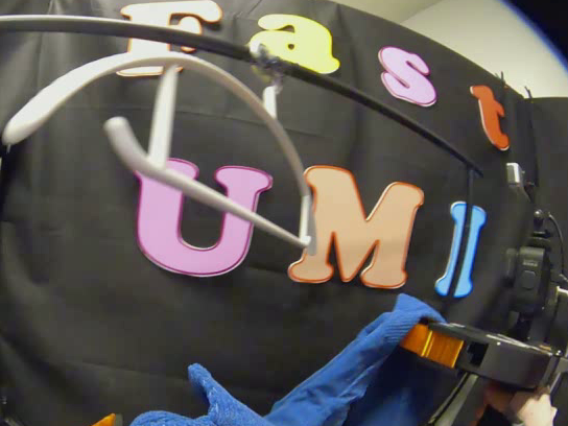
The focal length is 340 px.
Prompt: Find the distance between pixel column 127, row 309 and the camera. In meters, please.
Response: around 0.669 meters

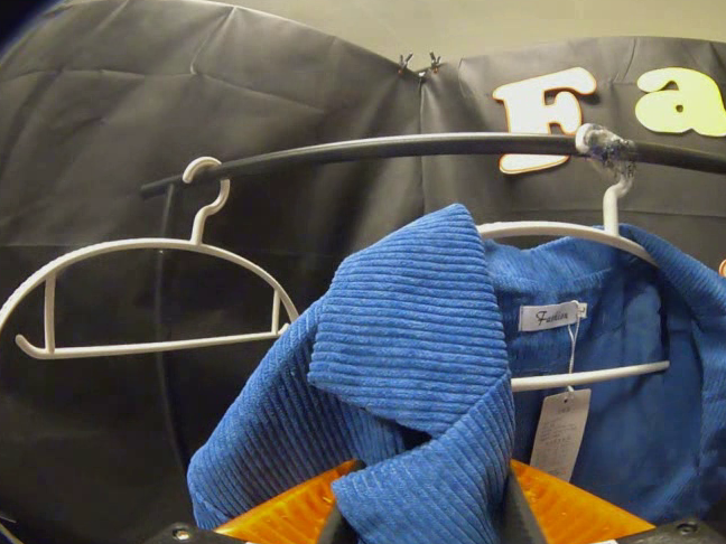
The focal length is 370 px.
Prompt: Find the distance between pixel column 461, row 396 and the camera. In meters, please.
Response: around 0.098 meters

